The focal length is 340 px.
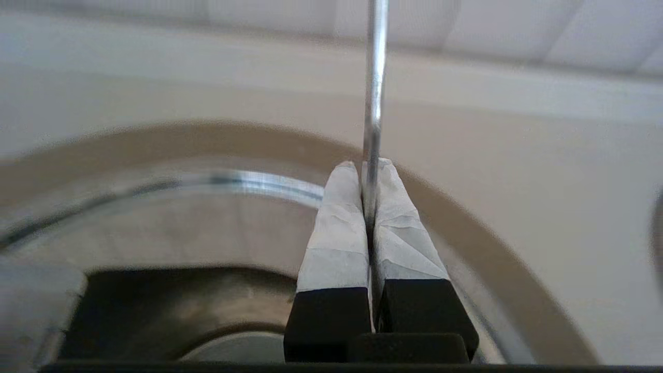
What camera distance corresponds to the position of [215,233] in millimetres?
152

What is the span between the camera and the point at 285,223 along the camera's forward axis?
160 mm

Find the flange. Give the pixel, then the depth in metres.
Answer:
(466,228), 0.163 metres

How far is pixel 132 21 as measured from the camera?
22.3cm

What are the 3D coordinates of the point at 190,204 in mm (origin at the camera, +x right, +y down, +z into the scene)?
(-67, 6, 159)

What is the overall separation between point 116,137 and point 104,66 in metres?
0.075

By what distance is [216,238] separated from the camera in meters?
0.151

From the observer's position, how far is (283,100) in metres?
0.222

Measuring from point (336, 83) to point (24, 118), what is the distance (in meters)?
0.184

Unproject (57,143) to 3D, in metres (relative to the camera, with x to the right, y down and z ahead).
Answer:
(-0.141, -0.024, 0.171)

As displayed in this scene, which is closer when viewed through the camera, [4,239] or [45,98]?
[4,239]

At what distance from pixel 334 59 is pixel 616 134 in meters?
0.205

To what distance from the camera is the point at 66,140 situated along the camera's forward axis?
0.175 m

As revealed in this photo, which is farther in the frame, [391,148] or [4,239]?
[391,148]

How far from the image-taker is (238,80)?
0.228 meters

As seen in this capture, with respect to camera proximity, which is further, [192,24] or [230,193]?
[192,24]

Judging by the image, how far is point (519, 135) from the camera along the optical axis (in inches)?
8.86

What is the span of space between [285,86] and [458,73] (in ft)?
0.409
